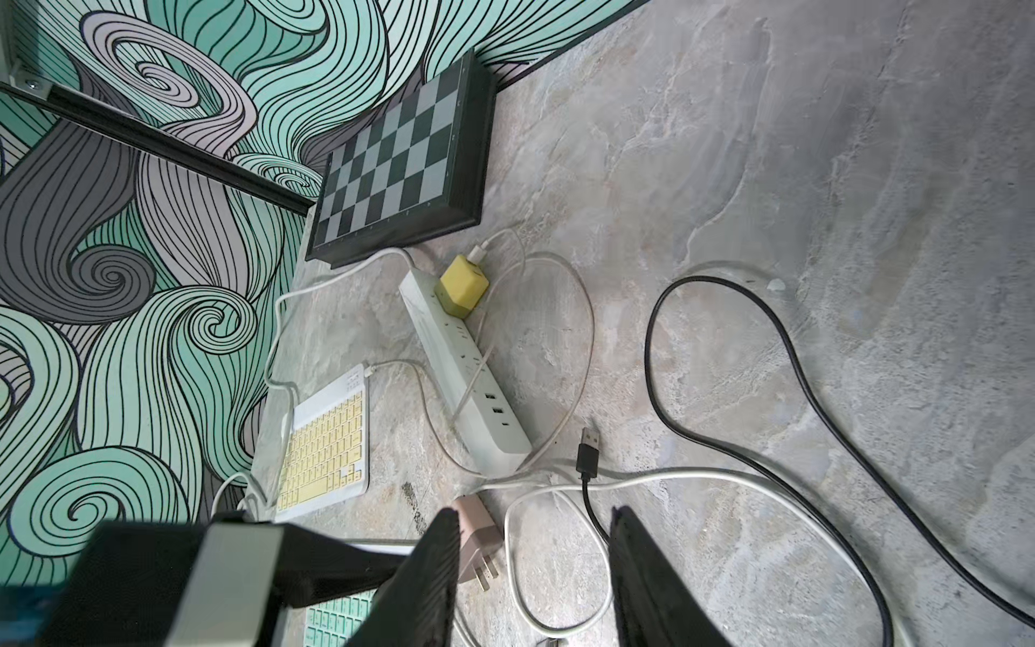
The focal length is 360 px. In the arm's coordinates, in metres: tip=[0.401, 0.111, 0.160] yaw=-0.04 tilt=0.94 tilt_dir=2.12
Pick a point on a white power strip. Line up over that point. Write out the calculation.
White power strip: at (490, 429)
Going straight down, the gripper lands at: (690, 474)
Offset right in the image ≈ -0.126 m
Offset up in the image ≈ 0.022 m
Image right, in the arm's axes = (cos(yaw), sin(yaw)) = (cos(-0.04), sin(-0.04)) = (0.999, -0.040)
Image up, in the arm's axes = (-sin(yaw), cos(yaw)) = (0.040, 0.999)
Move = offset right · image right + offset up · image up = -0.126 · (0.999, -0.040) + 0.022 · (0.040, 0.999) = (-0.125, 0.027) m
Target = tip + move = (0.401, 0.111) + (-0.125, 0.027) = (0.276, 0.138) m
Distance to move = √((-0.125)² + 0.027²) = 0.128 m
Lined up already (within 0.02 m)? 0.128 ≥ 0.02, so no
